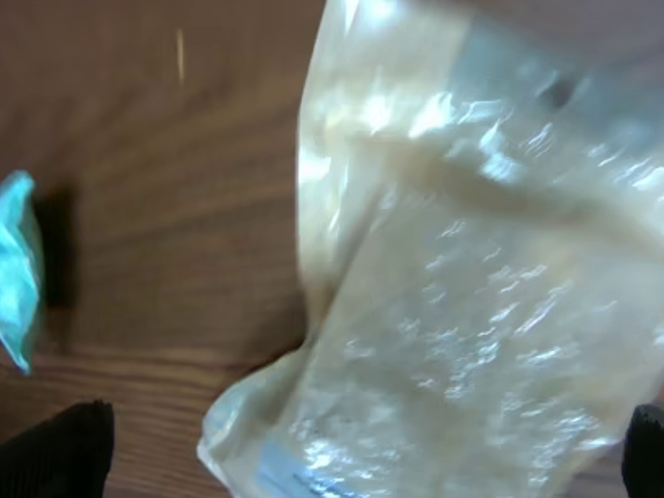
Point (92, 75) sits 249 millimetres from the camera.
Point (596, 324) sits 182 millimetres from the camera.
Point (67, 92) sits 254 millimetres from the camera.
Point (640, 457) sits 86 millimetres from the camera.
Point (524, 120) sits 186 millimetres from the camera.
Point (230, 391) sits 236 millimetres from the camera.
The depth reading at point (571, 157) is 181 millimetres.
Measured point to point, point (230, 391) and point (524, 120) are 165 millimetres apart.
